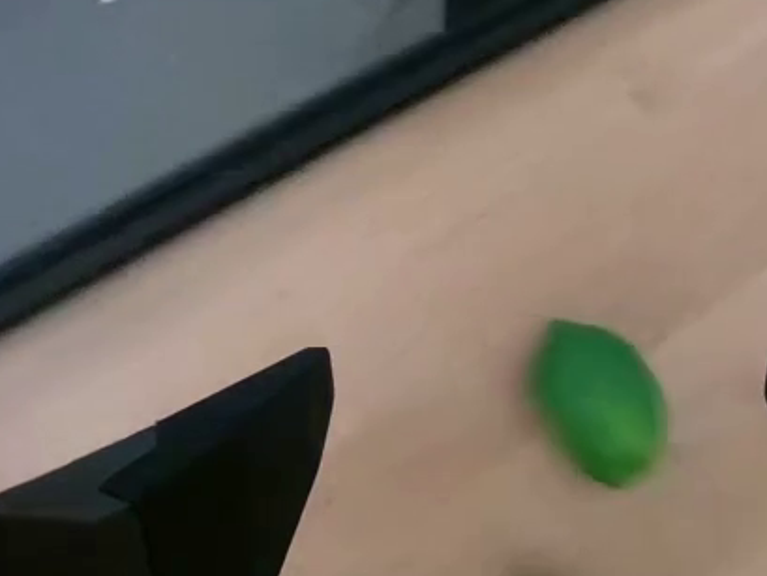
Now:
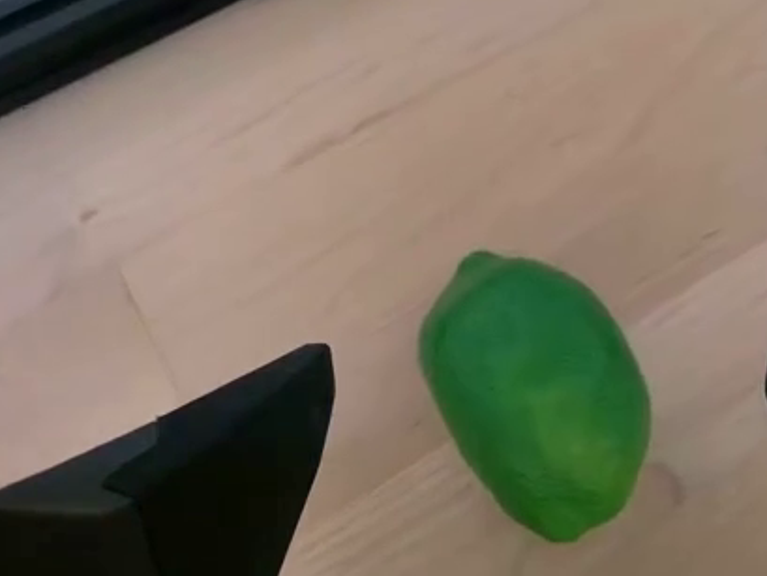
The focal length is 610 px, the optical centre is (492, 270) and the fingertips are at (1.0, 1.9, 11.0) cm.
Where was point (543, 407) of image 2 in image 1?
[609, 416]
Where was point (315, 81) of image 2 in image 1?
[424, 197]
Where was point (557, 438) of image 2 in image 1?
[620, 432]
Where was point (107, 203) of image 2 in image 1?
[294, 285]
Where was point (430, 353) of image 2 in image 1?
[540, 387]
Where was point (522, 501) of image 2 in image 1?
[600, 467]
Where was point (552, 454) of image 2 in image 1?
[617, 442]
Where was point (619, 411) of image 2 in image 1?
[648, 414]
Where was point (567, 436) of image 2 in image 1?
[625, 430]
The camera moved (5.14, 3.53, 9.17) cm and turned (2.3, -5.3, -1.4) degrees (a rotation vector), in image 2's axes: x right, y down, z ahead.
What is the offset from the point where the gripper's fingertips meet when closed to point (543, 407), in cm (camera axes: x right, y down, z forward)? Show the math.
In image 1: (609, 416)
Lens distortion: small
Corrected for the turn = (609, 416) rotated by (-2.3, 5.3, 1.4) degrees = (666, 449)
Parallax in x = 666 - 543 = 123 px
Pixels from centre = 666 - 492 = 174 px
Depth = (focal length * move right - pixels from centre * move ahead) / parallax = (610 * 5.14 - 174 * 9.17) / 123 = (3135.4 - 1595.58) / 123 = 1539.82 / 123 = 12.5 cm
Right of the camera = (x - centre x) * depth / focal length = (543 - 492) * 12.5 / 610 = 1.0 cm
Down from the camera = (y - centre y) * depth / focal length = (407 - 270) * 12.5 / 610 = 2.8 cm
From the fingertips = (right, down, depth) - fingertips = (1.0, 2.8, 12.5) - (1.0, 1.9, 11.0) = (0.0, 0.9, 1.5) cm
Between the fingers? maybe
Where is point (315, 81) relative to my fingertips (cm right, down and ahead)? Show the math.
In image 1: (424, 197)
Lens distortion: small
Corrected for the turn = (424, 197) rotated by (-2.3, 5.3, 1.4) degrees = (482, 221)
Parallax in x = 482 - 315 = 167 px
Pixels from centre = 482 - 492 = -10 px
Depth = (focal length * move right - pixels from centre * move ahead) / parallax = (610 * 5.14 - (-10) * 9.17) / 167 = (3135.4 - (-91.7)) / 167 = 3227.1 / 167 = 19.3 cm
Right of the camera = (x - centre x) * depth / focal length = (315 - 492) * 19.3 / 610 = -5.6 cm
Down from the camera = (y - centre y) * depth / focal length = (81 - 270) * 19.3 / 610 = -6.0 cm
From the fingertips = (right, down, depth) - fingertips = (-5.6, -6.0, 19.3) - (1.0, 1.9, 11.0) = (-6.6, -7.9, 8.3) cm
Between the fingers? no
